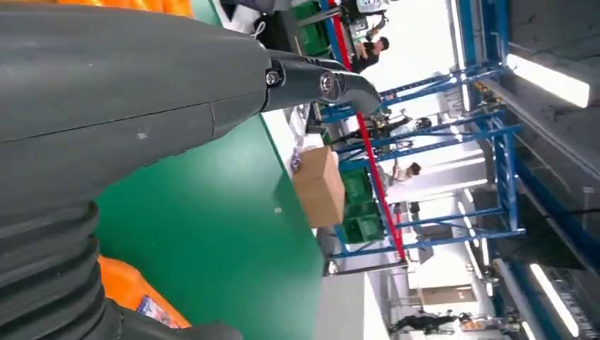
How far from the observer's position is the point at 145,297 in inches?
12.45
